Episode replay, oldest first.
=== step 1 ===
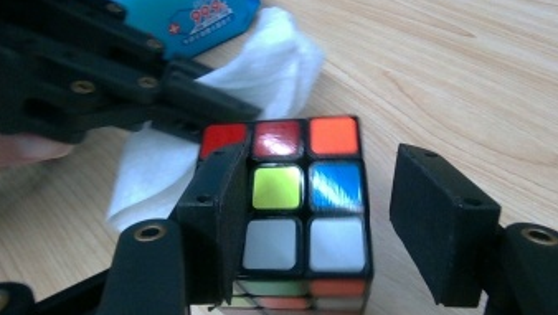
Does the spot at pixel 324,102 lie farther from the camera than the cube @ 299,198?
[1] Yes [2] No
[1] Yes
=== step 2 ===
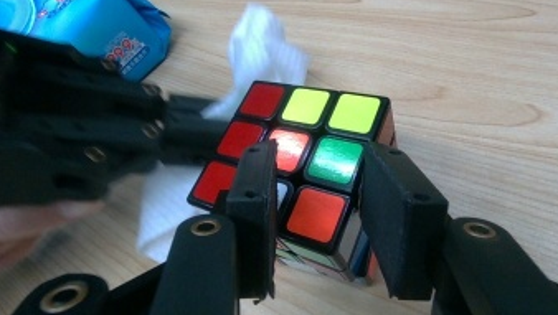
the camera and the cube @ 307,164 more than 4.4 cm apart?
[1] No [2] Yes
[2] Yes
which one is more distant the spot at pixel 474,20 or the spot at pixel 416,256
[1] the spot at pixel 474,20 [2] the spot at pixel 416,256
[1] the spot at pixel 474,20
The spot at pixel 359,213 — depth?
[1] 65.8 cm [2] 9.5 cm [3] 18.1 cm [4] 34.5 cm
[2] 9.5 cm
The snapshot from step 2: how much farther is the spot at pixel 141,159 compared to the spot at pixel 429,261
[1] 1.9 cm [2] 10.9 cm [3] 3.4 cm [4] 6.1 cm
[4] 6.1 cm
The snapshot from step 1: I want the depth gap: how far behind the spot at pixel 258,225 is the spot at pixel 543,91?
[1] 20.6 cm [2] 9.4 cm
[2] 9.4 cm
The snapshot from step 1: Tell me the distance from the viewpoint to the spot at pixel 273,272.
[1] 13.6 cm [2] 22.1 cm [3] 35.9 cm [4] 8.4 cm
[4] 8.4 cm
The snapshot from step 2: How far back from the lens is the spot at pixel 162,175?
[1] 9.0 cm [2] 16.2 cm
[2] 16.2 cm
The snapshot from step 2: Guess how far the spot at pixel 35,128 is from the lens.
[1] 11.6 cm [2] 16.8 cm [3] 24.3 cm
[1] 11.6 cm
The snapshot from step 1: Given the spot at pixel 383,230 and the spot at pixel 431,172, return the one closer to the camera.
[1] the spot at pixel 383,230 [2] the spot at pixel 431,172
[2] the spot at pixel 431,172
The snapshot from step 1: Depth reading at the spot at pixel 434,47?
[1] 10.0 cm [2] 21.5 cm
[2] 21.5 cm
